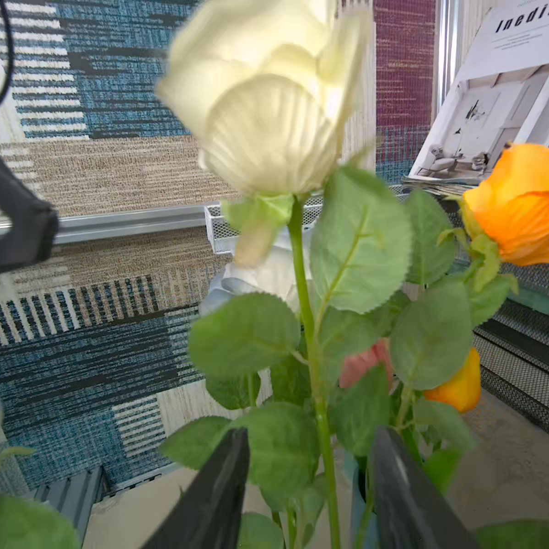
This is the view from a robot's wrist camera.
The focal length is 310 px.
Question: Which direction, left or right, aligns the end effector with the orange tulip at (459, 379)? Reply in plain English.
Answer: In the photo, the orange tulip at (459, 379) is found to the right of the gripper.

Question: How far should I advance the hand so its fingertips are level with the orange tulip at (459, 379), in mm? Reply in plain English.
Answer: For the fingertips to be even with the orange tulip at (459, 379), the arm must advance 75 mm.

